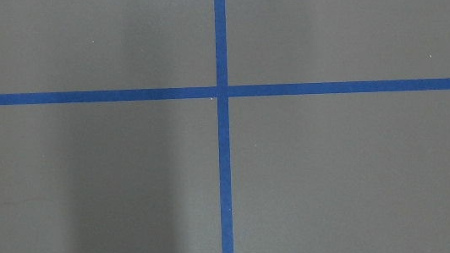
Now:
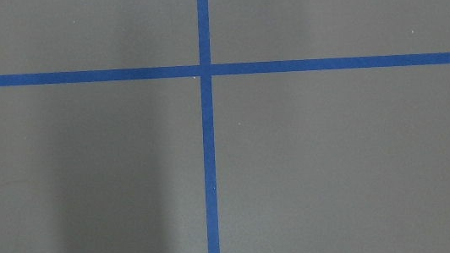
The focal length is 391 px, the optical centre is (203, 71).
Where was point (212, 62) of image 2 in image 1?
[229, 83]
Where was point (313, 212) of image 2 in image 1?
[327, 235]
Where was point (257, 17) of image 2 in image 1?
[274, 39]
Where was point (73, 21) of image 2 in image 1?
[92, 41]
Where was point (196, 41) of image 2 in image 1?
[214, 63]
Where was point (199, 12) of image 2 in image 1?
[216, 33]
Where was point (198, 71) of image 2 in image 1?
[215, 92]
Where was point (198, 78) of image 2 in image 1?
[215, 99]
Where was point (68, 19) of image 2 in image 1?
[88, 39]
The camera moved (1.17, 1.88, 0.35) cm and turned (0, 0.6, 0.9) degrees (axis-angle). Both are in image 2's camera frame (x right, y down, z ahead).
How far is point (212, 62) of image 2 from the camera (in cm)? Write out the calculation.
Match in image 1: (229, 83)
Lens distortion: small
Corrected for the turn = (229, 83) rotated by (0, -0.6, -0.9) degrees = (225, 83)
Shift in y = 83 − 62 = 21 px
Pixels from centre = 83 − 71 = 12 px
Depth = (focal length × move down − pixels from centre × move ahead) / shift = (391 × 1.88 − 12 × 0.35) / 21 = (735.08 − 4.2) / 21 = 730.88 / 21 = 34.8 cm
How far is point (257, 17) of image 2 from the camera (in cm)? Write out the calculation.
Match in image 1: (274, 39)
Lens distortion: small
Corrected for the turn = (274, 39) rotated by (0, -0.6, -0.9) degrees = (269, 38)
Shift in y = 38 − 17 = 21 px
Pixels from centre = 38 − 71 = -33 px
Depth = (focal length × move down − pixels from centre × move ahead) / shift = (391 × 1.88 − (-33) × 0.35) / 21 = (735.08 − (-11.55)) / 21 = 746.63 / 21 = 35.6 cm
